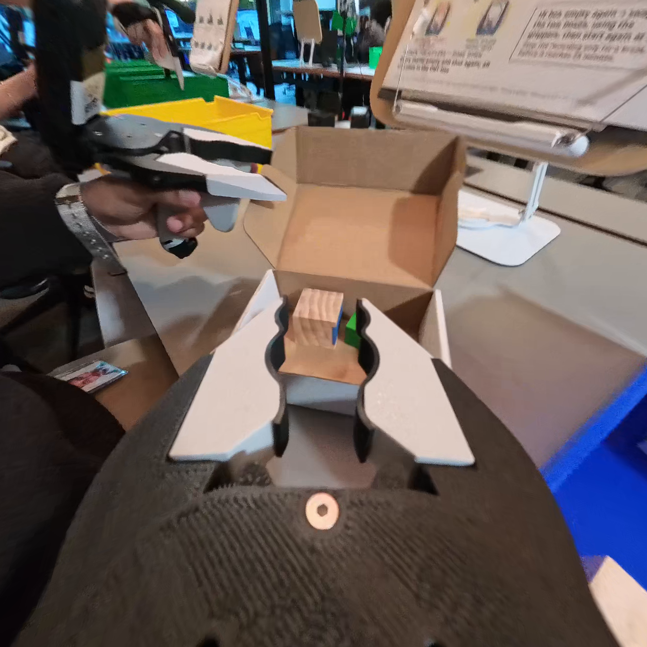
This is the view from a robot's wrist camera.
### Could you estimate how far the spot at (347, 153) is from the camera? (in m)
Somewhere near 0.263 metres.

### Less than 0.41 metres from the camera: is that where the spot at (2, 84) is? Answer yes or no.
No

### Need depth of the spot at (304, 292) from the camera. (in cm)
24.9 centimetres or so.

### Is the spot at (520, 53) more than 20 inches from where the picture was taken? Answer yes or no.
No

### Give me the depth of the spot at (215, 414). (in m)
Maybe 0.072 metres.

